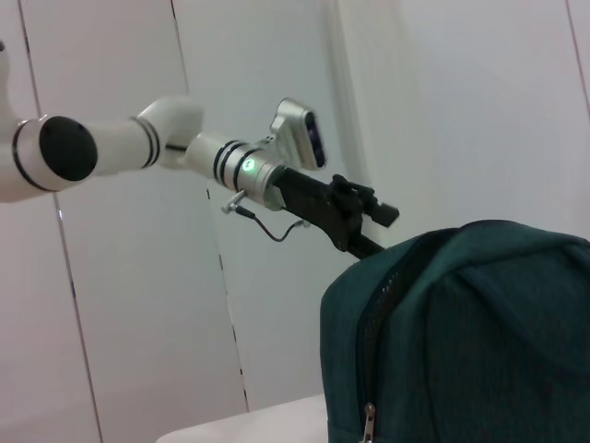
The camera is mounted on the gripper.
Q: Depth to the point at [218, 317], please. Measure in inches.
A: Looks like 59.1 inches.
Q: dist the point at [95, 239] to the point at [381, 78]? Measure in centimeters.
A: ~82.7 centimeters
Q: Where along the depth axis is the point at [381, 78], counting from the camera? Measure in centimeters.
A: 118.0 centimeters from the camera.
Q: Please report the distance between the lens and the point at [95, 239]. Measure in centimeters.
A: Somewhere near 145.2 centimeters.
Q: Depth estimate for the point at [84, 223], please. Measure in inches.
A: Looks like 57.0 inches.
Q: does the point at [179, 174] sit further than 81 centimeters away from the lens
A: yes
